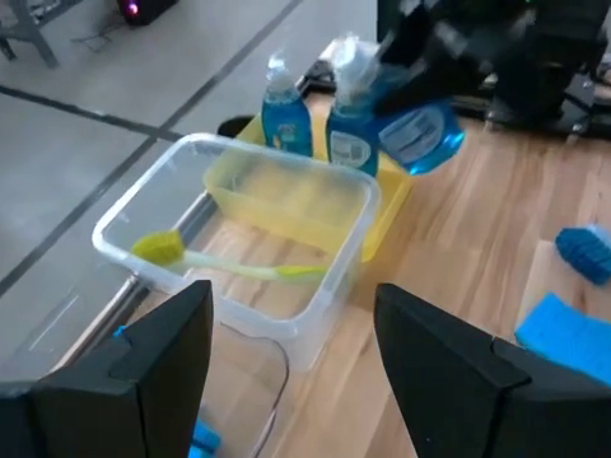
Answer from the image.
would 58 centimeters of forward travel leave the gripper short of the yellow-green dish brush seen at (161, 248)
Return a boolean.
False
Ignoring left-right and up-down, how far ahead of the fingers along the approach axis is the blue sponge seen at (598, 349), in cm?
22.9 centimeters
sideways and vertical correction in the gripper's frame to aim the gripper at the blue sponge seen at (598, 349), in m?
Right: 0.306 meters, down: 0.180 meters
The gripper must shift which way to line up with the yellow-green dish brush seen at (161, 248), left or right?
Left
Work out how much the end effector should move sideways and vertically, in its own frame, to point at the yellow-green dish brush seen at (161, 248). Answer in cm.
Left: 12.2 centimeters, down: 11.3 centimeters
